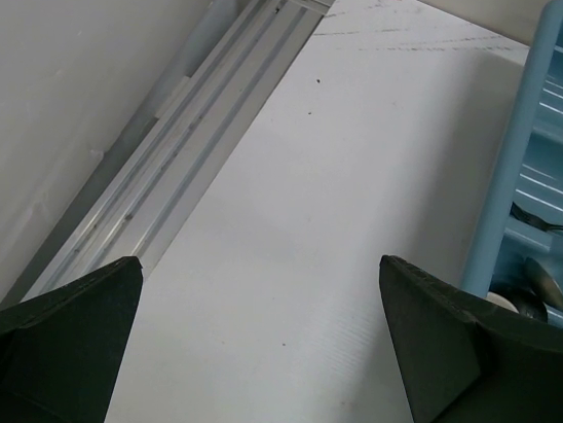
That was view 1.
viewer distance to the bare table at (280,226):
38.5 centimeters
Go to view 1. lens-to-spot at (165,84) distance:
52.9 centimeters
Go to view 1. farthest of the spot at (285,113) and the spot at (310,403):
the spot at (285,113)
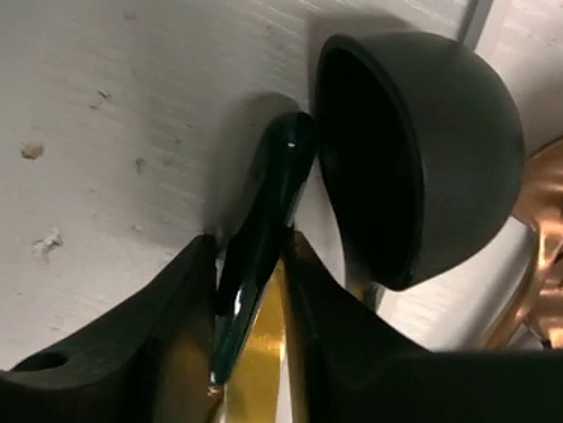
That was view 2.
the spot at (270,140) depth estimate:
13.1 centimeters
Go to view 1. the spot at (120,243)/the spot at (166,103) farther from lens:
the spot at (166,103)
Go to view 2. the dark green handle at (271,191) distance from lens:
13.4 centimeters
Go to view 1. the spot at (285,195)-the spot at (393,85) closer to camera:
the spot at (285,195)
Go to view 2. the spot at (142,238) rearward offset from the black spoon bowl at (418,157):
5.6 centimeters
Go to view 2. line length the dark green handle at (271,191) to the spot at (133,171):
3.3 centimeters
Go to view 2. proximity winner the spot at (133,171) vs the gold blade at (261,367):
the spot at (133,171)
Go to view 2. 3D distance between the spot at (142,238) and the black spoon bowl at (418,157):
8.1 centimeters
